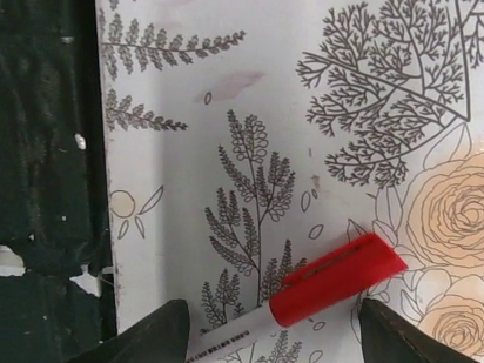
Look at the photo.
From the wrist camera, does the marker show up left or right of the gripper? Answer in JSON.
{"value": "right"}
